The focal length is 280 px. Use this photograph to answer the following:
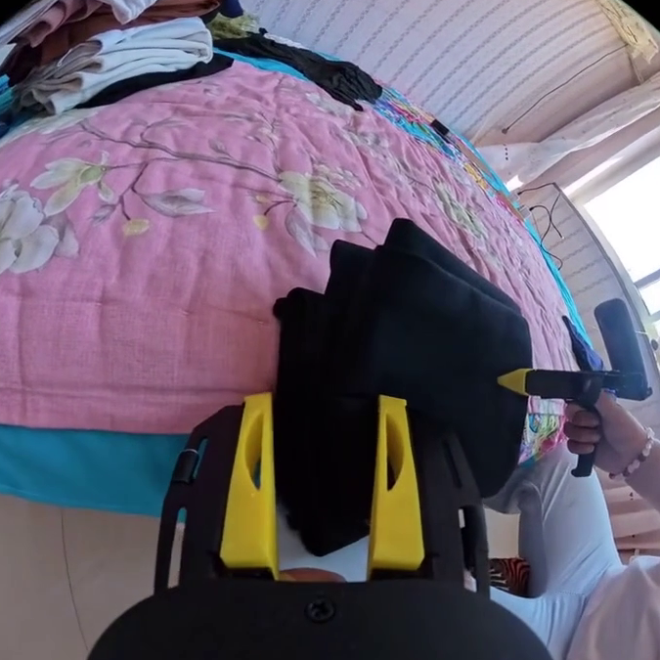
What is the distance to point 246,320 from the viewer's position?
0.23 m

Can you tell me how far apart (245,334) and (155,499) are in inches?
6.34

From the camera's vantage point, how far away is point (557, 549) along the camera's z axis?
1.038 feet

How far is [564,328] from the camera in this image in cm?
83.7

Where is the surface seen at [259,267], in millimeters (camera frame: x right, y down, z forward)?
(-65, -60, 254)

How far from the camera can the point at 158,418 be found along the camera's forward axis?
17.3 centimetres

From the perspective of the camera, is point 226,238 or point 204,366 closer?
point 204,366

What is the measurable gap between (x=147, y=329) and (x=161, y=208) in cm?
12.5

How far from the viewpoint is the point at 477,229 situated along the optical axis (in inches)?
27.41

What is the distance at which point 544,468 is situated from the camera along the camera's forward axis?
0.54m

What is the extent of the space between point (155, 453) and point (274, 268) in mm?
192

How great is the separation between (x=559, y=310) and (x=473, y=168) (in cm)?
89.4

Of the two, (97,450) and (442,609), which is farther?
(97,450)

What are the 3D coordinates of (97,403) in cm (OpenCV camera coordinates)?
(-17.1, 4.3, 15.4)

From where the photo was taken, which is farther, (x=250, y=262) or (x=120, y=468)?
(x=250, y=262)

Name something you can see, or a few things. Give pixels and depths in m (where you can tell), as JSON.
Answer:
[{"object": "bed", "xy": [102, 306], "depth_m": 0.170}, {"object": "striped wall", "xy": [444, 23]}, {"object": "pink flowered quilt", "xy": [153, 237], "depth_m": 0.211}]

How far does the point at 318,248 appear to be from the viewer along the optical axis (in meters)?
0.30

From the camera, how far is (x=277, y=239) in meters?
0.28
